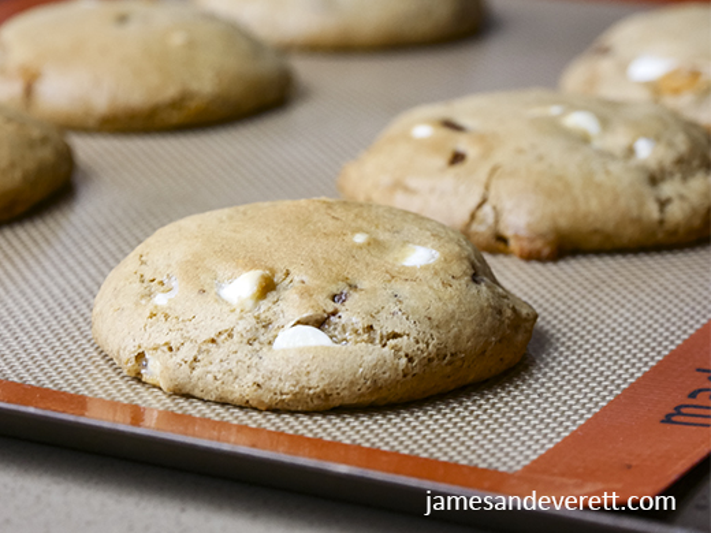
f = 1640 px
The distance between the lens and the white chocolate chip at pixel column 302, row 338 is 32 cm.
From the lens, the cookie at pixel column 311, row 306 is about 32 cm away.
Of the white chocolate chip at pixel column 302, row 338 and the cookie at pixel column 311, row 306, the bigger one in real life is the cookie.
